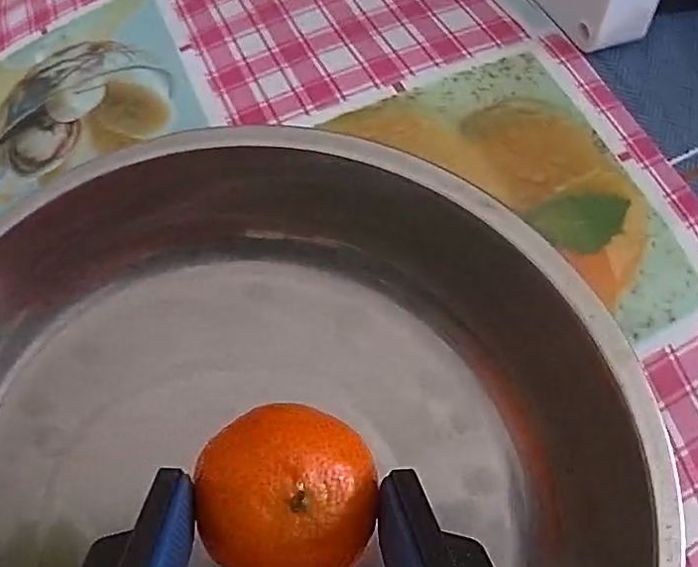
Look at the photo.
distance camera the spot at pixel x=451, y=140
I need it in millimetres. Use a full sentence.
The camera sees the spot at pixel x=451, y=140 at a depth of 202 millimetres.

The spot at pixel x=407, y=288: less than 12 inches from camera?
yes

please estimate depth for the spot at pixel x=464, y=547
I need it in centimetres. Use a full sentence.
The camera is separated from the spot at pixel x=464, y=547 by 9.1 centimetres.

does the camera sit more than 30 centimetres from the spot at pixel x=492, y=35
no

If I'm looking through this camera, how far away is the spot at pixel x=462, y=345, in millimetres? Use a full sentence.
Along the camera's viewing axis, the spot at pixel x=462, y=345 is 167 millimetres out.

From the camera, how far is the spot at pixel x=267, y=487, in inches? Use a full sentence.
Seen from the camera, the spot at pixel x=267, y=487 lies at a depth of 4.3 inches.

